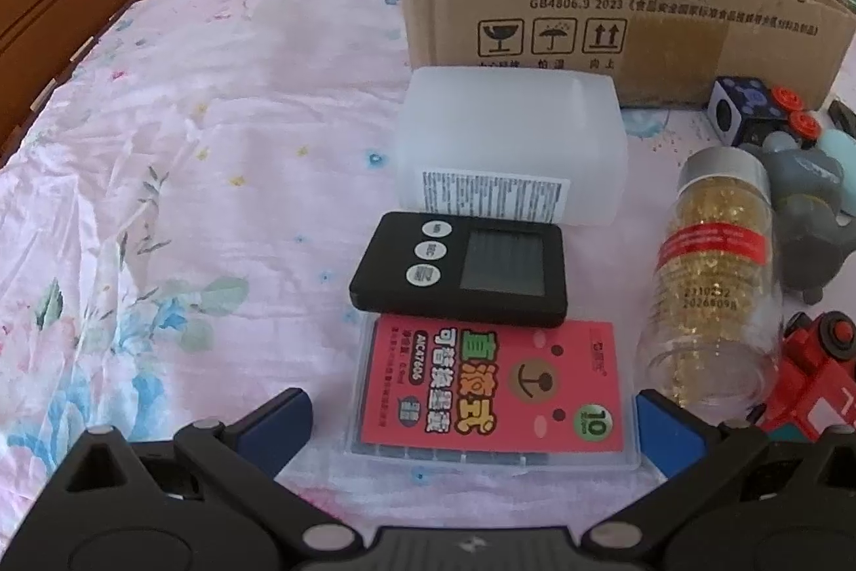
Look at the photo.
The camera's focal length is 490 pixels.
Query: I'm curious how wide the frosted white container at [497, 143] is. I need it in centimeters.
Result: 8.1 cm.
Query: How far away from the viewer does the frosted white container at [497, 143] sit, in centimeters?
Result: 16.3 cm.
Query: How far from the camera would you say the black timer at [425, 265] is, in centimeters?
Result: 16.2 cm.
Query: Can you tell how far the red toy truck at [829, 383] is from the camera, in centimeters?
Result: 12.3 cm.
